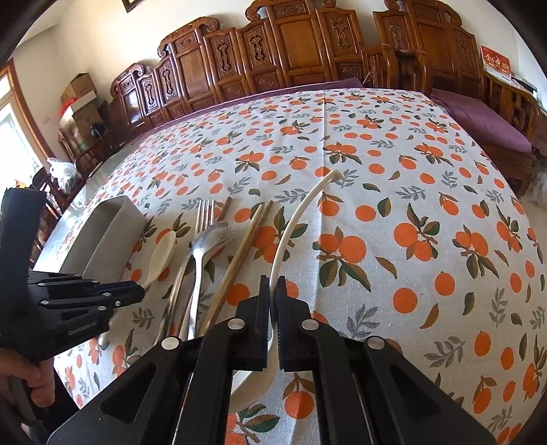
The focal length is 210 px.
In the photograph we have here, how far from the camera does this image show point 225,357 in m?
0.059

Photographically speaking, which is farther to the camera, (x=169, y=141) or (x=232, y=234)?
(x=169, y=141)

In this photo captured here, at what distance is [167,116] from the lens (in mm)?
1280

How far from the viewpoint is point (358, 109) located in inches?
13.86

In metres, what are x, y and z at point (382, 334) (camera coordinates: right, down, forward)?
(0.078, 0.073, 0.122)

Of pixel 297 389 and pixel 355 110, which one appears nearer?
pixel 297 389

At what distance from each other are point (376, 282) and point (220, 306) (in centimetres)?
13.0

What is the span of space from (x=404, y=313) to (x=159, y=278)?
9.44 inches

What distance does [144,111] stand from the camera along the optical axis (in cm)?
128.7

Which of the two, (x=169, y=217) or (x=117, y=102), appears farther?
(x=117, y=102)

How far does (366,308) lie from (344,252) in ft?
0.174

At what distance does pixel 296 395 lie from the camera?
11.1 centimetres

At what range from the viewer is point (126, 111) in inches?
51.33

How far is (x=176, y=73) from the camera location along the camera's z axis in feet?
3.427

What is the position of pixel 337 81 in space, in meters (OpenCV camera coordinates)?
(0.346, -0.797, 0.877)

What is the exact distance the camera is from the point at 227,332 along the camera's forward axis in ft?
0.234

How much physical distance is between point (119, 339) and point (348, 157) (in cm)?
35.9
